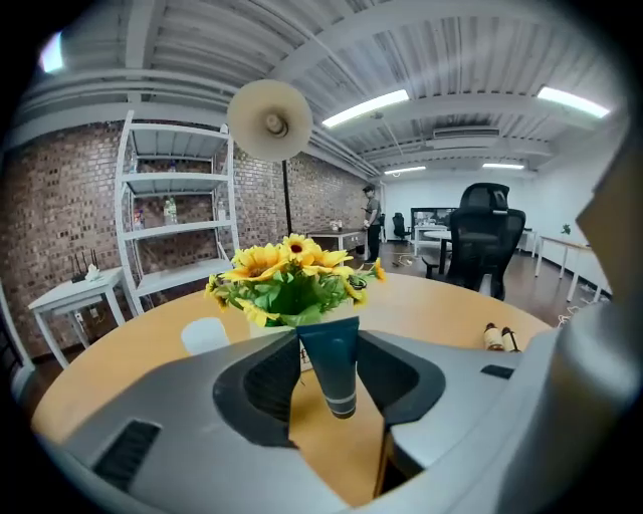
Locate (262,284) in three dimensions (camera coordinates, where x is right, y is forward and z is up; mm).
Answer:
(-61, 138, -32)

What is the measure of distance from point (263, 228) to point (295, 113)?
2.217 meters

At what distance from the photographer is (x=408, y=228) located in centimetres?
465.9

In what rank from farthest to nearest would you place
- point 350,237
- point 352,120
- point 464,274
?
point 350,237
point 352,120
point 464,274

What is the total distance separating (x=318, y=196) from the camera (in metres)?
3.176

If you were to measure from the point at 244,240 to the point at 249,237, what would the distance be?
0.298ft

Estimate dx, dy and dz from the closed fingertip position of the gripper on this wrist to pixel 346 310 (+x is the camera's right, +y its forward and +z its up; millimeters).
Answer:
(38, 219, -80)

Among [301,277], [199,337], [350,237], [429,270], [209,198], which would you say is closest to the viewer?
[199,337]

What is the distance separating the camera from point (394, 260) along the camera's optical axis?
3268mm

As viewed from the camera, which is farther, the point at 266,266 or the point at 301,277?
the point at 266,266

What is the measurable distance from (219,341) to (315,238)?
10.258ft

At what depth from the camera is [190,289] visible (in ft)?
4.763

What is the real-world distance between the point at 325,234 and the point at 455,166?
4466 mm

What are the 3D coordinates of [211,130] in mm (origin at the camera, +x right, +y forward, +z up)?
(-1517, 1392, 1626)

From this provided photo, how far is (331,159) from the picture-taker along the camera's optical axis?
331.5 cm

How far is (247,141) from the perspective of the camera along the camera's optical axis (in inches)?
9.17

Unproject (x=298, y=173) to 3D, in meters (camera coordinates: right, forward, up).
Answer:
(-0.511, 2.683, 1.509)

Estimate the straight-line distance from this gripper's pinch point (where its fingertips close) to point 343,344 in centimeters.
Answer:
2.1

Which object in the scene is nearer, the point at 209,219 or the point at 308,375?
the point at 308,375

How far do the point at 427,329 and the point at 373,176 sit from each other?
5.535 m

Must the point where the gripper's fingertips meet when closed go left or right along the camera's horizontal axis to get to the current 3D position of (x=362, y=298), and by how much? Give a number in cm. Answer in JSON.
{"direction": "right", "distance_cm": 4.4}

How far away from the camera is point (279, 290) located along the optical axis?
0.146m

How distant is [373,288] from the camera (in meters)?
0.429

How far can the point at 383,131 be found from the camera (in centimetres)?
272.9

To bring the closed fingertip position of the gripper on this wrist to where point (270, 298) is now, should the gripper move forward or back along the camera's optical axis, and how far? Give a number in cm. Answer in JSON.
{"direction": "forward", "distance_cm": 2.5}

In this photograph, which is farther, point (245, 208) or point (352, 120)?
point (352, 120)

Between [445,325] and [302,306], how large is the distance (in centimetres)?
27.9
